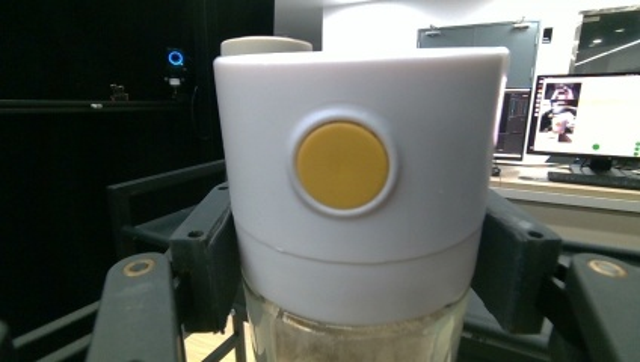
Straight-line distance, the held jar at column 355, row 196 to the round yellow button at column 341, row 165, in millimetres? Just about 6 millimetres.
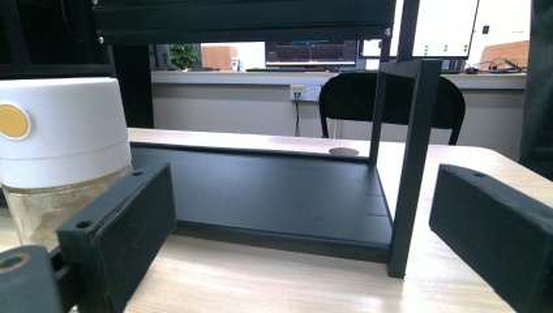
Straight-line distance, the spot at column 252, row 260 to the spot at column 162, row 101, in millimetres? Just about 1804 millimetres.
